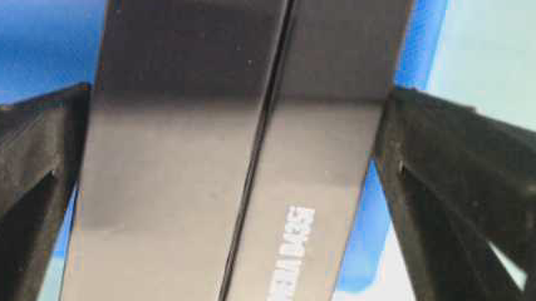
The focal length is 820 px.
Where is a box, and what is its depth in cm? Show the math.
Pixel: (245, 0)
Edges: (98, 70), (385, 117)
Size in the image = sqrt((385 - 98)^2 + (117 - 70)^2) = 291 px
Actual size ≈ 5.1 cm
Distance from the camera = focal length * actual size / size in the image = 820 * 5.1 / 291 = 14.4 cm
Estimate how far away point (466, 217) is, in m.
0.116
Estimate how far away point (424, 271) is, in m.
0.130
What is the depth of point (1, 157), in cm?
11.6
